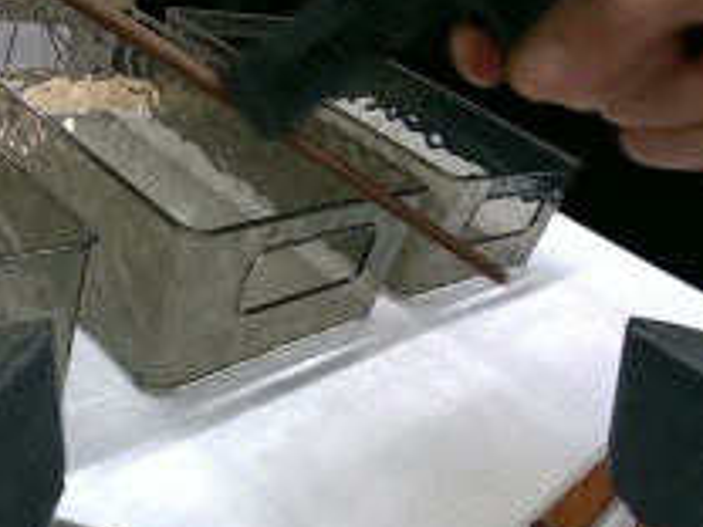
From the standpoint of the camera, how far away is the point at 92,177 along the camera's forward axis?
271mm

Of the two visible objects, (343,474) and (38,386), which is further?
(343,474)

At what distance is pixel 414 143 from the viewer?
559mm

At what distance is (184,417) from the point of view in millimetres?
277

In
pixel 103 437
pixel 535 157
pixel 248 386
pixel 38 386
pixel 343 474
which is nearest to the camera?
pixel 38 386

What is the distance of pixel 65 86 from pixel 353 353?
0.278 meters

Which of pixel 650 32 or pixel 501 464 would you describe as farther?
pixel 501 464

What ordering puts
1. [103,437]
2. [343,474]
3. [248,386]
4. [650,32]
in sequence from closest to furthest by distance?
[650,32], [103,437], [343,474], [248,386]

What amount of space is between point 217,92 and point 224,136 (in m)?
0.260

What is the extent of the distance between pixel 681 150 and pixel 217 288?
15.8 cm

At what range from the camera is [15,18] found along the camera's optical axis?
0.428 m

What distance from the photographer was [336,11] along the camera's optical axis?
0.187m

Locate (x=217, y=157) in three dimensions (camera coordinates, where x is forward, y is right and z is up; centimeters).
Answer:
(46.4, -8.5, 6.7)

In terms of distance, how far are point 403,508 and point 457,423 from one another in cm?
6.8

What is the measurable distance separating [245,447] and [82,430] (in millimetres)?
61

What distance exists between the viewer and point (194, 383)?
0.971 ft

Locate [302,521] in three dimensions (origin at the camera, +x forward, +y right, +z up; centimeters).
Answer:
(25.3, -1.7, -9.1)

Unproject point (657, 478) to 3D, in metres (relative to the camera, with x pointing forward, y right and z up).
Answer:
(0.092, 0.037, -0.026)

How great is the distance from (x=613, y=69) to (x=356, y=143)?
21.1 cm

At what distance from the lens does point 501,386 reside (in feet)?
1.232

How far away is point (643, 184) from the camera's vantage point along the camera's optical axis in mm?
807

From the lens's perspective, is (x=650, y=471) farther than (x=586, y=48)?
No

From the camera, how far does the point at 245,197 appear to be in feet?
1.462
